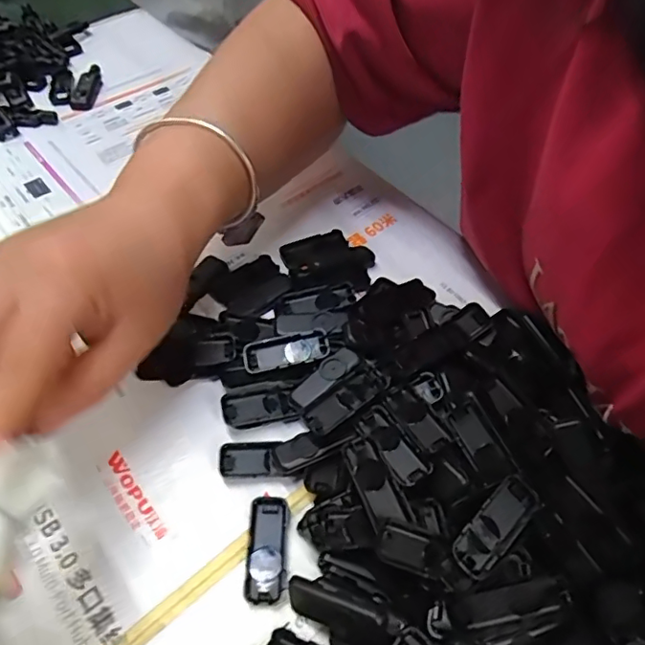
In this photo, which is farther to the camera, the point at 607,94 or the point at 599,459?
the point at 599,459

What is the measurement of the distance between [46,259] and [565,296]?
22.7cm

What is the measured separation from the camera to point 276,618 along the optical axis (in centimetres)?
23.3

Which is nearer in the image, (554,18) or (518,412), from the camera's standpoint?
(554,18)

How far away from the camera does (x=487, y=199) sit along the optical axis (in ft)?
0.964

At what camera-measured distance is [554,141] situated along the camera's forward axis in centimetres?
23.2

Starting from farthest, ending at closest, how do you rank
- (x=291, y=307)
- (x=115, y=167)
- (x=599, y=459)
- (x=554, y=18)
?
(x=115, y=167), (x=291, y=307), (x=599, y=459), (x=554, y=18)

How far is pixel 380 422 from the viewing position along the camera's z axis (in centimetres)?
27.0

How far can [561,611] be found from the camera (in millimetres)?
219

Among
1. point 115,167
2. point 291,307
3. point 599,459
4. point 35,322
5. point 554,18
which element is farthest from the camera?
point 115,167

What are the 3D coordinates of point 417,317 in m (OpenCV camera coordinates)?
(0.057, -0.003, 0.322)

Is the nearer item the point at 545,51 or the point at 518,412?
the point at 545,51

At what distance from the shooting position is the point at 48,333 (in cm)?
19.4

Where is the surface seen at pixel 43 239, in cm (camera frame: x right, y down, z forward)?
(-10.9, -3.2, 20.9)

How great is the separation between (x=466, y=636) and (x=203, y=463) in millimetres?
143

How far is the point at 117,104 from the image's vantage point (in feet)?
1.488

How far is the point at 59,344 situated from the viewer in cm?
19.7

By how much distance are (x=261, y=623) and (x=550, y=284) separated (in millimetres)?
207

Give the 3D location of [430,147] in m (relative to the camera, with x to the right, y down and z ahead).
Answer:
(0.098, -0.159, 0.486)

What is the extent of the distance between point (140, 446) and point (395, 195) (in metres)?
0.249

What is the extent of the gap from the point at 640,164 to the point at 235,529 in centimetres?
23.4

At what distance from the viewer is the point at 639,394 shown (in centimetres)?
22.3

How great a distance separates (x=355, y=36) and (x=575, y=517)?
0.265 m
